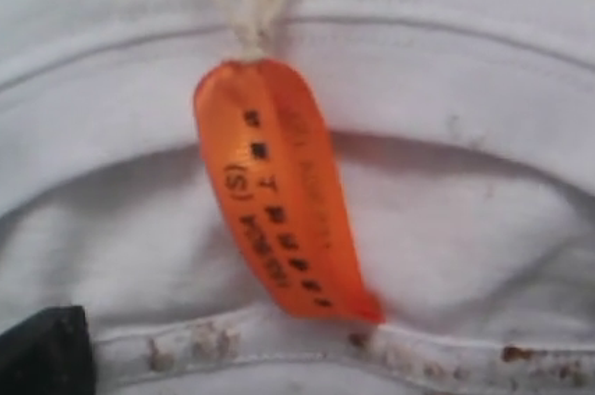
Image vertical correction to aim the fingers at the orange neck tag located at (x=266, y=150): up
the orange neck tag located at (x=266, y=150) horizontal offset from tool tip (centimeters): 1.5 to the left
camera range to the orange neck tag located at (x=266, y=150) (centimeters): 9.8
